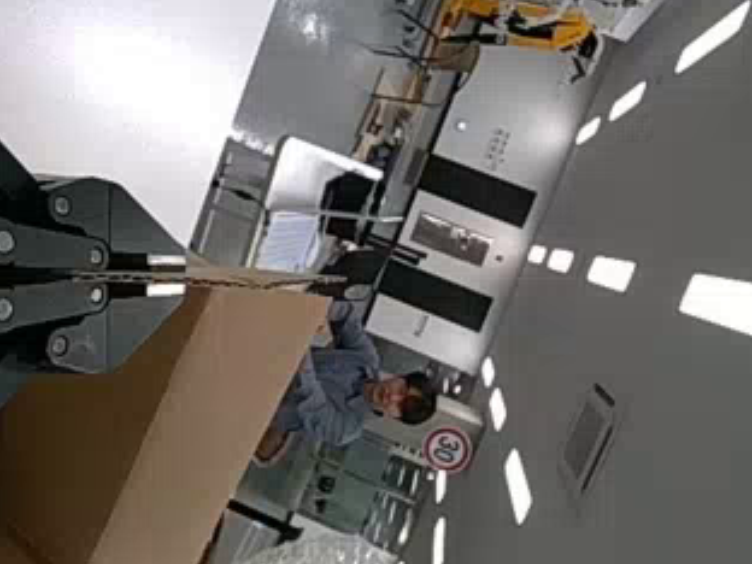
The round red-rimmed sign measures 0.46 m across.
